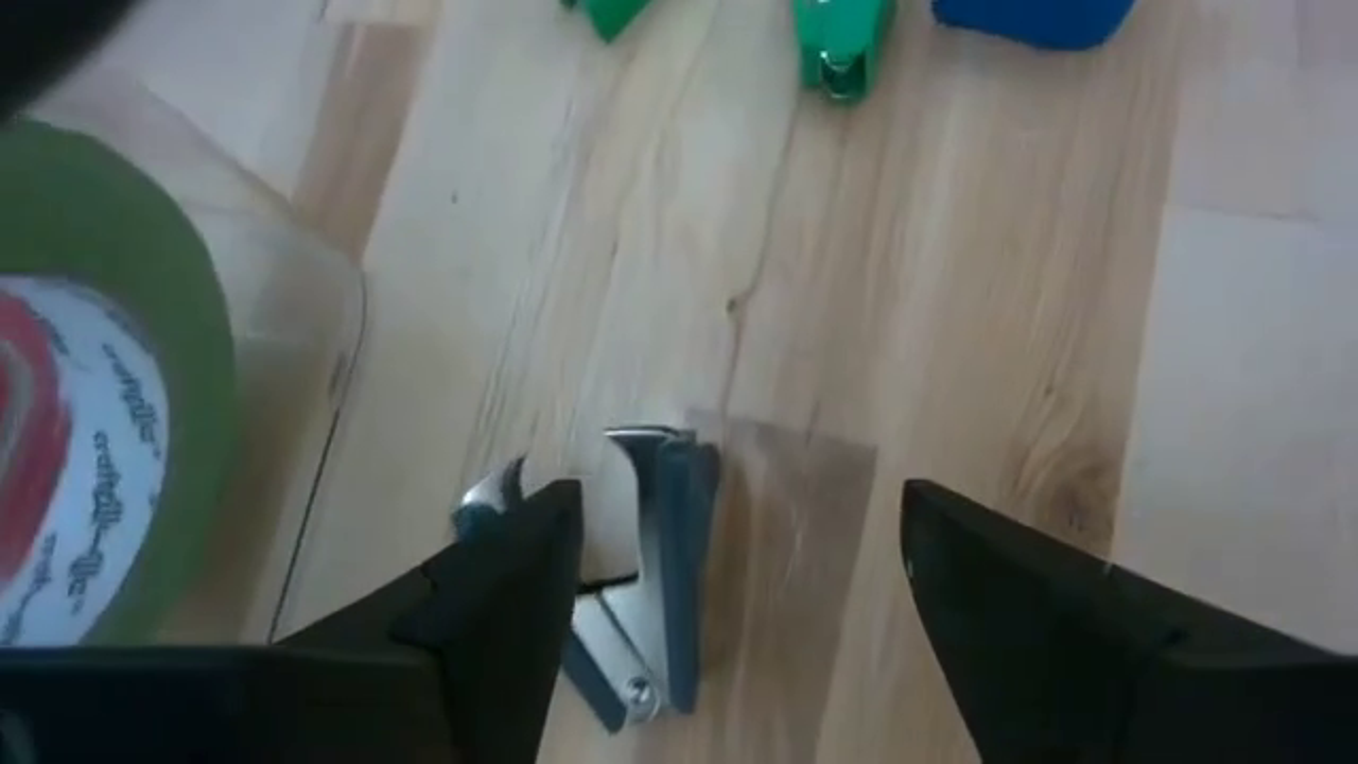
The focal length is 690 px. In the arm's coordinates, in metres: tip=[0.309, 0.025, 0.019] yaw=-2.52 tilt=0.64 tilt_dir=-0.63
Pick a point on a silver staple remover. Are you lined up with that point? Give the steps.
Silver staple remover: pixel (652, 574)
Where the gripper would land if lowered straight down: (770, 520)
Error right in the image ≈ -0.019 m
Error up in the image ≈ -0.010 m
Image right, in the arm's axes = (cos(yaw), sin(yaw)) = (cos(-2.52), sin(-2.52)) = (-0.813, -0.582)
Image up, in the arm's axes = (-sin(yaw), cos(yaw)) = (0.582, -0.813)
Move = error right · image right + error up · image up = -0.019 · (-0.813, -0.582) + (-0.010) · (0.582, -0.813) = (0.010, 0.019) m
New position = tip + move = (0.309, 0.025) + (0.010, 0.019) = (0.319, 0.044) m
Length of the move = √(0.010² + 0.019²) = 0.021 m
Lined up (within 0.02 m)? 0.021 ≥ 0.02, so no
